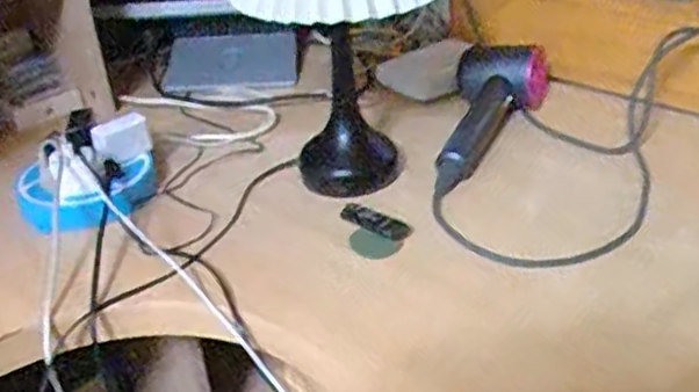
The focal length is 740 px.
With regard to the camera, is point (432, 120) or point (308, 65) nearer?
point (432, 120)

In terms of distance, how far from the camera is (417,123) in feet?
3.063

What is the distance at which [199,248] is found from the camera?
2.425 ft

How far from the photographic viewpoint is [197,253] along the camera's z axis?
0.737 m

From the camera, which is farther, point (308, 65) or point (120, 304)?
point (308, 65)

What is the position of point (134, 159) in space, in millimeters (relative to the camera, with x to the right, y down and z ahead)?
(-237, -40, 813)

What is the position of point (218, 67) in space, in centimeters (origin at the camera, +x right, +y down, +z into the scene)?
(-20.1, -19.7, 113.7)

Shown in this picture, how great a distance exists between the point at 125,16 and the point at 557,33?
606 mm

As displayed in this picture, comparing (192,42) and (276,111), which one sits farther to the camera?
(192,42)

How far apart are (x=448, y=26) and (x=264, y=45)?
28.6 cm

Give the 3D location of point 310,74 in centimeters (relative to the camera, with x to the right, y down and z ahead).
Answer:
(-6.0, -18.8, 114.2)

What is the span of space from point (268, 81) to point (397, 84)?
20.4 cm

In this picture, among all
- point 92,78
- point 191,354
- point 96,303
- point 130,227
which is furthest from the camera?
point 92,78

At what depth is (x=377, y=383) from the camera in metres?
0.661

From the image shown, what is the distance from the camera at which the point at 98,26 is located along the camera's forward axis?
1.016 m

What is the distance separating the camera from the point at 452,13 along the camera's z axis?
43.35 inches

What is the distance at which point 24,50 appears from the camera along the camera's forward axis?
108.2 centimetres

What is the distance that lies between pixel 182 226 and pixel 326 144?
17.6 cm

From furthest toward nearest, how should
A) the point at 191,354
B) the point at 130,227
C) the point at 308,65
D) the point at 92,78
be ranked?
the point at 308,65 > the point at 92,78 > the point at 191,354 > the point at 130,227

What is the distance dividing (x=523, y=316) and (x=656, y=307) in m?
0.115

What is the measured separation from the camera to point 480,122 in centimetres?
87.2

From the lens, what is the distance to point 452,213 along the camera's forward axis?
85.8 centimetres

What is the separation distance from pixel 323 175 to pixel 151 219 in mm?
186
